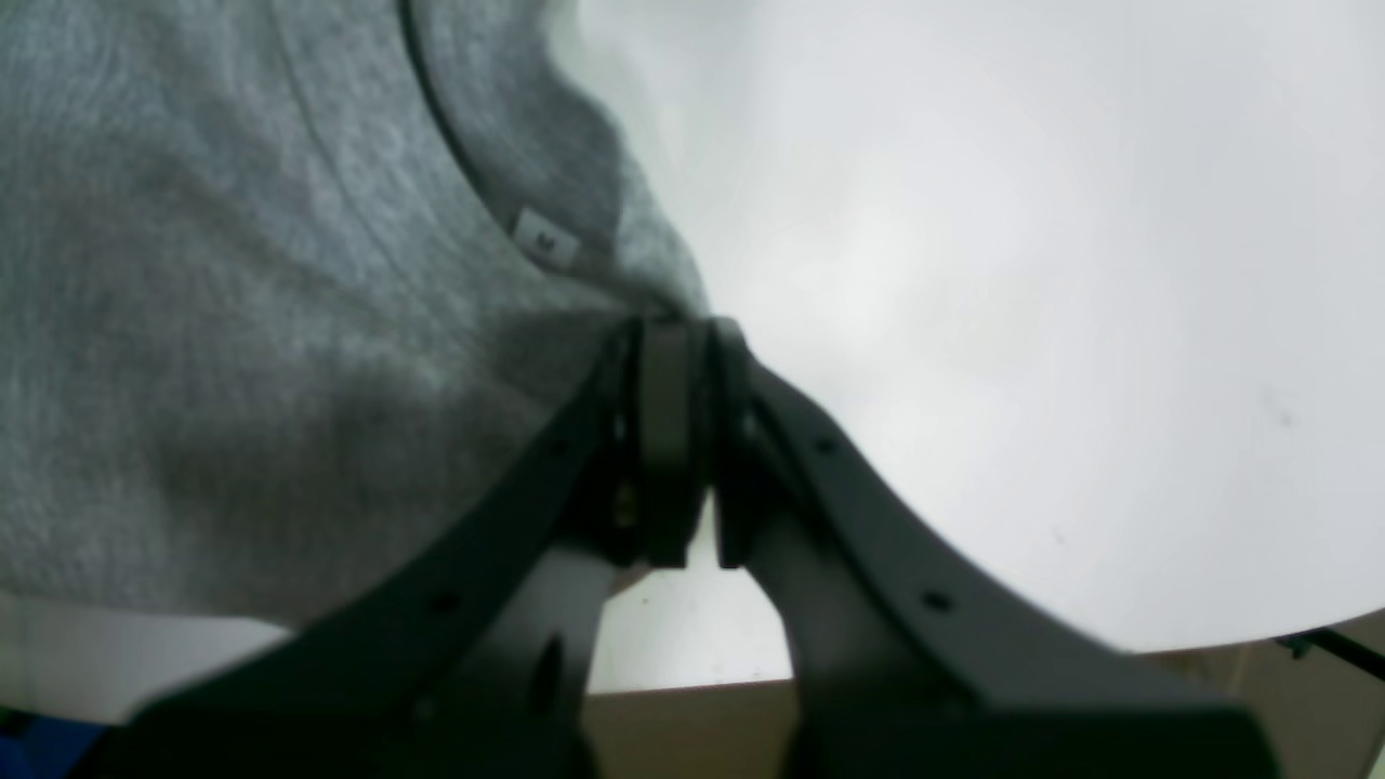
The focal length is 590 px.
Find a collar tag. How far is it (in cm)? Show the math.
Location: (544, 239)
Edges: (515, 224), (575, 259)
Size in pixels = sqrt((575 - 515)**2 + (259 - 224)**2) = 69 px
Physical size ~ 1.4 cm
Depth = focal length * physical size / size in pixels = 590 * 1.4 / 69 = 12.0 cm
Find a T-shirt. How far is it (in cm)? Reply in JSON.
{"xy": [216, 324], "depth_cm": 11.5}
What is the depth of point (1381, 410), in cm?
20.6
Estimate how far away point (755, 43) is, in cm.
13.4
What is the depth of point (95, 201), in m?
0.11
